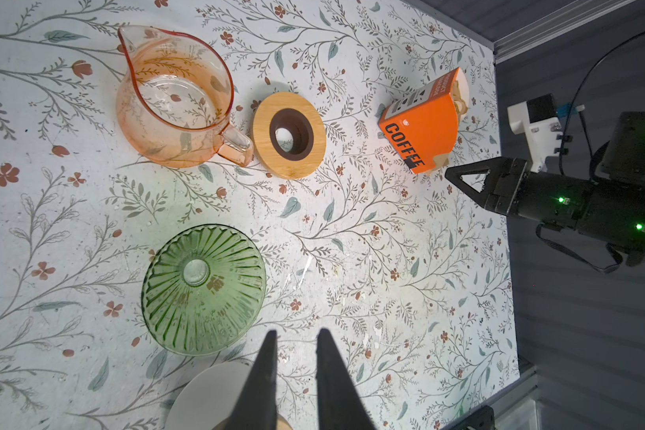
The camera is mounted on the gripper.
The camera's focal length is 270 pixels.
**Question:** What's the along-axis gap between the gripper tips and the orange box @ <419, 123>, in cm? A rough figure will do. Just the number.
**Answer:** 33

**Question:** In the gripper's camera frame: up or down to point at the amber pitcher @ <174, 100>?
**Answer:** up

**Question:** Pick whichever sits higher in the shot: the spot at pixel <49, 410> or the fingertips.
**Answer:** the fingertips

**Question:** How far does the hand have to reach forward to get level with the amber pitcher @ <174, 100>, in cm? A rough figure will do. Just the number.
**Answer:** 24

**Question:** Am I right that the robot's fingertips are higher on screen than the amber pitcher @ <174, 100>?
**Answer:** no

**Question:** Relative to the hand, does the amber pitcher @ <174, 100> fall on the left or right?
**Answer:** left

